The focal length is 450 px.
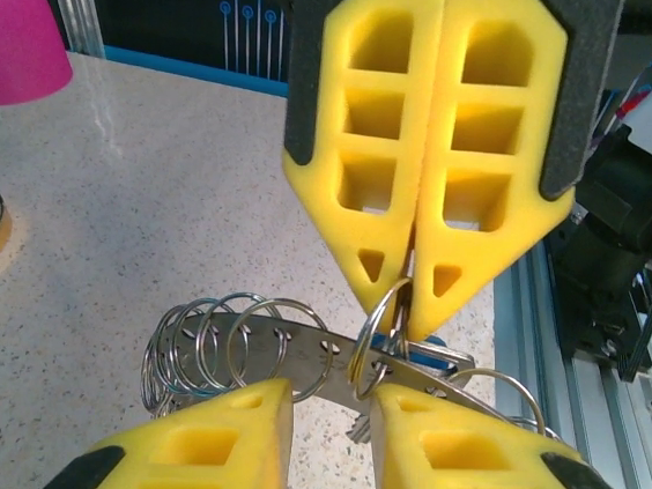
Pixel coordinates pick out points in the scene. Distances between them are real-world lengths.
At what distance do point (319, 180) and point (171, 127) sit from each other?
54.7 cm

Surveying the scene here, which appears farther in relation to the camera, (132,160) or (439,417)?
(132,160)

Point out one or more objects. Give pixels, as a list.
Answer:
- blue tag (417, 349)
- keyring (291, 349)

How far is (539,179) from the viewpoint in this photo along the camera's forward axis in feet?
0.239

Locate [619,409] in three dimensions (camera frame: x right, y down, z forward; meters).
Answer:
(0.221, 0.125, 0.337)

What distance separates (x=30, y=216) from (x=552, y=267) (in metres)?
0.503

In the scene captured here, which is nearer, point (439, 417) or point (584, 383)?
point (439, 417)

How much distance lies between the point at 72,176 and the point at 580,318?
1.707ft

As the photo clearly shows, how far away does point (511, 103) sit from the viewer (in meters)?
0.072

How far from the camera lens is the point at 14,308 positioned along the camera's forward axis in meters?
0.349

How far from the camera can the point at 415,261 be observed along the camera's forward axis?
8.0 centimetres

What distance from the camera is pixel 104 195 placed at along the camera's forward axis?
0.460m

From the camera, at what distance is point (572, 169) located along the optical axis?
71mm

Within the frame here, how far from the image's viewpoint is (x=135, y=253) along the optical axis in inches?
15.96

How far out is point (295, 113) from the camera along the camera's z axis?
8.0 centimetres

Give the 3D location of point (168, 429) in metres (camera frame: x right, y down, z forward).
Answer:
(-0.025, 0.029, 0.070)

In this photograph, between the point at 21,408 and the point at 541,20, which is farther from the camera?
the point at 21,408

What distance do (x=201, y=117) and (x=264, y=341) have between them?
54.1 cm
